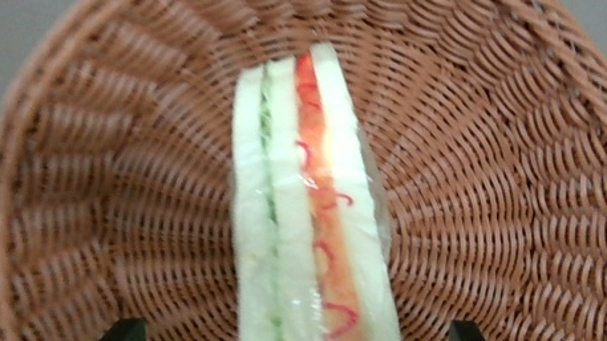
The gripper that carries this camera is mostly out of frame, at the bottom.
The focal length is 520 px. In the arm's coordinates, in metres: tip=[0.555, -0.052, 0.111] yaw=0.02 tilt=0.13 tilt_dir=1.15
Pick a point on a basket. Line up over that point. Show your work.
Basket: pixel (522, 171)
Spot straight below the gripper: (301, 329)
Gap right in the image ≈ 0.113 m
Gap up in the image ≈ 0.043 m
Image right, in the arm's axes = (cos(yaw), sin(yaw)) = (cos(0.02), sin(0.02)) = (1.000, 0.020)
Image up, in the arm's axes = (-sin(yaw), cos(yaw)) = (-0.020, 1.000)
Move = gap right · image right + gap up · image up = 0.113 · (1.000, 0.020) + 0.043 · (-0.020, 1.000) = (0.112, 0.045) m
Target = tip + move = (0.555, -0.052) + (0.112, 0.045) = (0.667, -0.007) m
Length of the move = √(0.112² + 0.045²) = 0.121 m
Lined up before moving (within 0.02 m)? 0.121 ≥ 0.02, so no
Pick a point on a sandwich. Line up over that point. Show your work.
Sandwich: pixel (306, 246)
Spot straight below the gripper: (301, 329)
Gap right in the image ≈ 0.002 m
Gap up in the image ≈ 0.027 m
Image right, in the arm's axes = (cos(yaw), sin(yaw)) = (cos(0.02), sin(0.02)) = (1.000, 0.020)
Image up, in the arm's axes = (-sin(yaw), cos(yaw)) = (-0.020, 1.000)
Move = gap right · image right + gap up · image up = 0.002 · (1.000, 0.020) + 0.027 · (-0.020, 1.000) = (0.001, 0.027) m
Target = tip + move = (0.555, -0.052) + (0.001, 0.027) = (0.556, -0.025) m
Length of the move = √(0.001² + 0.027²) = 0.027 m
Lined up before moving (within 0.02 m)? 0.027 ≥ 0.02, so no
